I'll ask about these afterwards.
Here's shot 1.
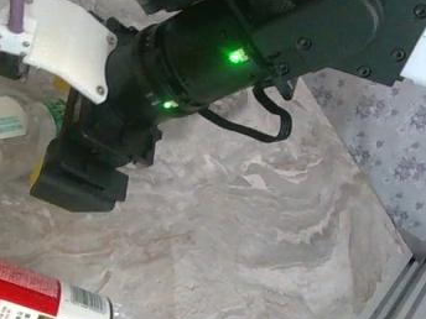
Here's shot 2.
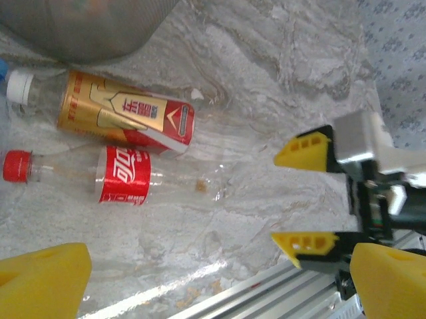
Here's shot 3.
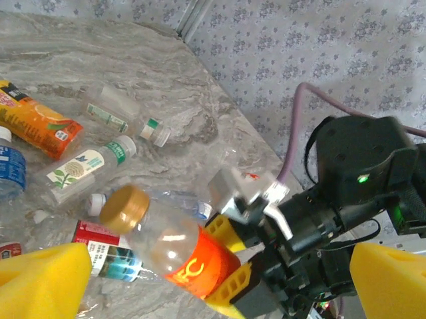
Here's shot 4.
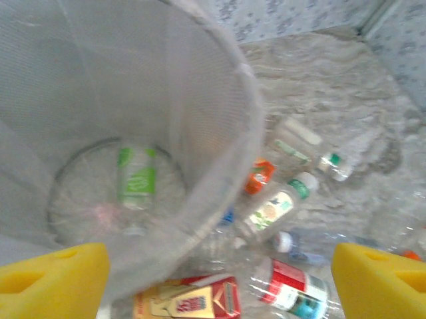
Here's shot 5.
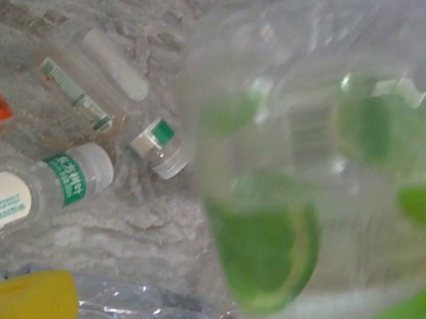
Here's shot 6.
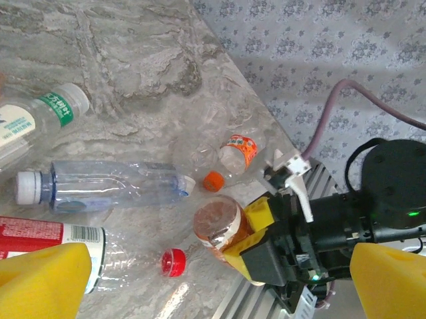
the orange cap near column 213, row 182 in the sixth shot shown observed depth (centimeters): 40.7
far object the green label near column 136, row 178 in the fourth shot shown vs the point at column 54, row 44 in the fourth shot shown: green label near column 136, row 178 in the fourth shot shown
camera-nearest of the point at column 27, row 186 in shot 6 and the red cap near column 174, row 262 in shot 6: point at column 27, row 186 in shot 6
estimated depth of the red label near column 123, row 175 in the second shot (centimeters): 25.9
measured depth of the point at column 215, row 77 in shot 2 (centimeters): 41.8
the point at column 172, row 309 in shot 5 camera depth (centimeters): 32.0
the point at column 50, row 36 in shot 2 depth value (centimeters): 25.3
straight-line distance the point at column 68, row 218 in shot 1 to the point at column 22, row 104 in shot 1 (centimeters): 10.1
